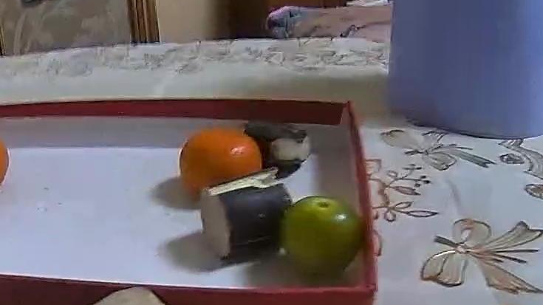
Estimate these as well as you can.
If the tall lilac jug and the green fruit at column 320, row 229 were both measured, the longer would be the tall lilac jug.
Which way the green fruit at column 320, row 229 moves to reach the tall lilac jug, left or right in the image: right.
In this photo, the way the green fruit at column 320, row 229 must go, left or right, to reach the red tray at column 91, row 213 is left.
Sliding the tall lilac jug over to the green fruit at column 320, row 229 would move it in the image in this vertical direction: down.
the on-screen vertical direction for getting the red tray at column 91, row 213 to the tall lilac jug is up
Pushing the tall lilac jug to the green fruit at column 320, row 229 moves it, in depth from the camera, closer
